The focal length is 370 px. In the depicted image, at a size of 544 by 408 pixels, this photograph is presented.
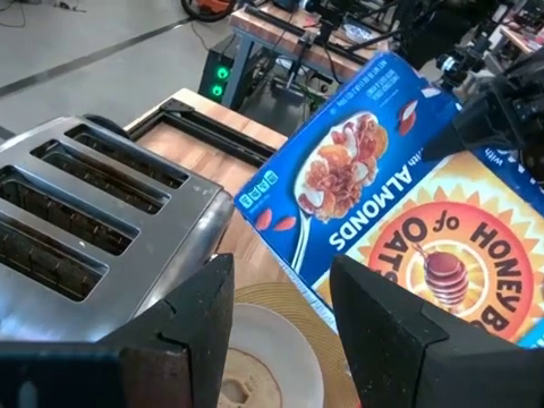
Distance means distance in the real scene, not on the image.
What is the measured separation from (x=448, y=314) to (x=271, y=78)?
3.089 meters

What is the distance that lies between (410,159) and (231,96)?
1.978 m

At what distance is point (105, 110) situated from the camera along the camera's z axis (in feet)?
7.167

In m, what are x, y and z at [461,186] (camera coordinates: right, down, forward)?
(0.176, -0.016, 0.348)

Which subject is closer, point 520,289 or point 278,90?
point 520,289

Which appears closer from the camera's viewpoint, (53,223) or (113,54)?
(53,223)

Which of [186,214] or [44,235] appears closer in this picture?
[44,235]

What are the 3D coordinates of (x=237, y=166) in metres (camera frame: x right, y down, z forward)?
(-0.074, -0.080, 0.775)

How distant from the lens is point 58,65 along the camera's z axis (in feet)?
7.729

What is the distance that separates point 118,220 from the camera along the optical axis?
32.3 centimetres

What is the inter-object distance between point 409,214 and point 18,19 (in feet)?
10.818

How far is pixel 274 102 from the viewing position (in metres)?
2.886

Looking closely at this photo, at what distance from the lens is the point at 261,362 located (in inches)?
17.81

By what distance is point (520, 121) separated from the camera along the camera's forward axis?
32.1 cm

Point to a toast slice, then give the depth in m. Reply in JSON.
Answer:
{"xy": [241, 384], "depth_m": 0.421}

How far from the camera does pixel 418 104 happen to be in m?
0.347

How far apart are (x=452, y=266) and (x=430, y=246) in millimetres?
26

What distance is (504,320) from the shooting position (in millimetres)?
334
